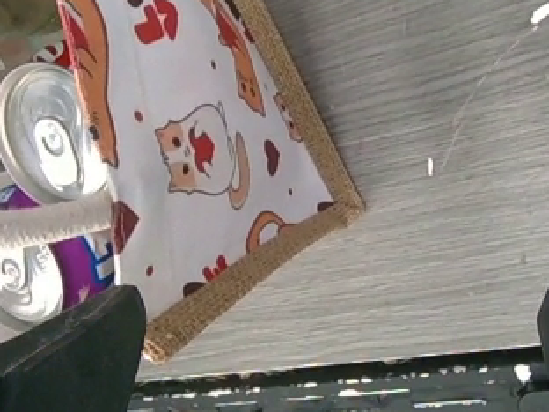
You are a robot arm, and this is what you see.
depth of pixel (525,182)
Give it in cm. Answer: 29.5 cm
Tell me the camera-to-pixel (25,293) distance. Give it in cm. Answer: 28.7 cm
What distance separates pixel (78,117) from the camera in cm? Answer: 24.4 cm
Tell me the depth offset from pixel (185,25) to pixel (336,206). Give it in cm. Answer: 8.4 cm
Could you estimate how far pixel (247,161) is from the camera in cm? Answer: 27.3 cm
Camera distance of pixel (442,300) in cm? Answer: 33.1 cm
